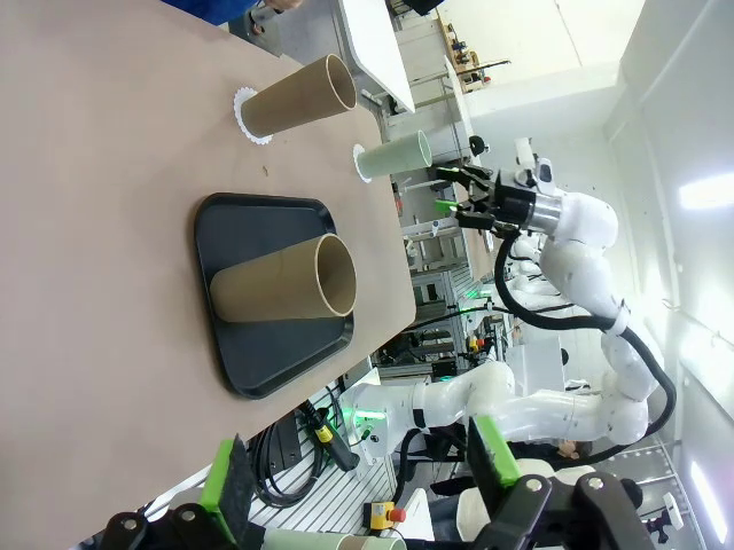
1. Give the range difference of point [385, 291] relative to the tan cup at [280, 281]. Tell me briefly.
Looks like 52.2 cm.
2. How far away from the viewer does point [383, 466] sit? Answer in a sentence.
It's roughly 116.0 cm from the lens.
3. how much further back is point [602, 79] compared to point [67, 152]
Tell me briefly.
Around 268.0 cm deeper.
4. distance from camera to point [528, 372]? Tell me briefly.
246.5 cm.
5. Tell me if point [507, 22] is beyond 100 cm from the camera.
yes
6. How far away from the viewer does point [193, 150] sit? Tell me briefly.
Looks like 45.0 cm.
